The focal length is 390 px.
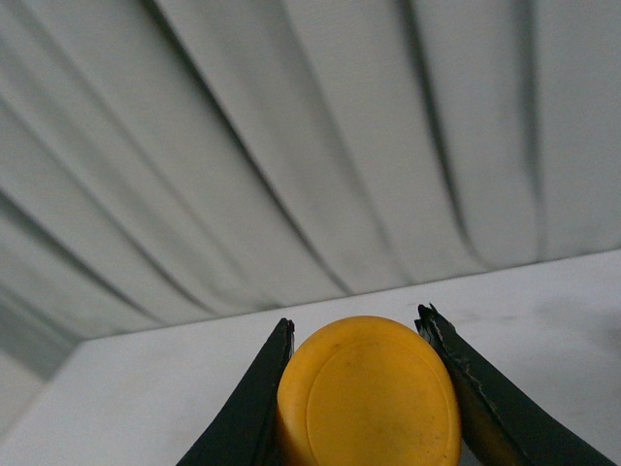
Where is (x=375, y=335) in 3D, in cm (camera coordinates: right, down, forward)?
(1.3, 1.9, 7.6)

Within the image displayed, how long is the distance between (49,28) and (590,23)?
15.68 inches

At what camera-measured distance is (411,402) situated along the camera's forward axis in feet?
0.24

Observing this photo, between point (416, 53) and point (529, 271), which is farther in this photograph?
point (529, 271)

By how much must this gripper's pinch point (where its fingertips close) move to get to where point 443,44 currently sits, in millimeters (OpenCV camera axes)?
(82, -154, 160)

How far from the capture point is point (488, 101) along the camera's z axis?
0.928ft

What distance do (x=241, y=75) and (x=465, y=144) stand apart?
0.19 m

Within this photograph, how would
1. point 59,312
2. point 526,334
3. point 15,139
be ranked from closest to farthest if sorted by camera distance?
point 526,334 → point 15,139 → point 59,312

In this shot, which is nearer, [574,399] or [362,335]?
[362,335]

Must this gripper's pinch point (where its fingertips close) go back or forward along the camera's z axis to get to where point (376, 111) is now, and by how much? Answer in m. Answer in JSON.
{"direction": "forward", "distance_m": 0.198}

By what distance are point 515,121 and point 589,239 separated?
0.521 ft

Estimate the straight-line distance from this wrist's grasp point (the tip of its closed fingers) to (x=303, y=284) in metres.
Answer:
0.40

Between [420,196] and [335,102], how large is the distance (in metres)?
0.12

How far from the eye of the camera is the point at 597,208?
1.107 feet

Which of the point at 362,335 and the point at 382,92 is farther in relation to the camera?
the point at 382,92

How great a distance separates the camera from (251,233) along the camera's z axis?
0.43m

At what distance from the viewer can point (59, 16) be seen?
0.988 feet

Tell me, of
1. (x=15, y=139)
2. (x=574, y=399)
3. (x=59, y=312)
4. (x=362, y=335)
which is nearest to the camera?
(x=362, y=335)

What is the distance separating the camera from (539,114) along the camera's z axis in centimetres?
28.5

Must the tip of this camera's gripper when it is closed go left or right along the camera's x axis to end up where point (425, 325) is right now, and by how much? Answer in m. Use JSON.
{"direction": "right", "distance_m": 0.022}

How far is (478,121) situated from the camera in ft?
0.96

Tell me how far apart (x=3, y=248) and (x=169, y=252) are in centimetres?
26.1

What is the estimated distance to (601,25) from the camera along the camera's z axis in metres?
0.24

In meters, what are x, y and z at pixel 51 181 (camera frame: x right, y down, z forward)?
(-0.302, -0.066, 0.446)

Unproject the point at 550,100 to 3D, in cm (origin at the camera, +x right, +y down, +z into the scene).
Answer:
(17.3, -9.9, 27.7)

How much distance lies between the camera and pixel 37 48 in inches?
13.14

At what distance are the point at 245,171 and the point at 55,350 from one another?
60.8 centimetres
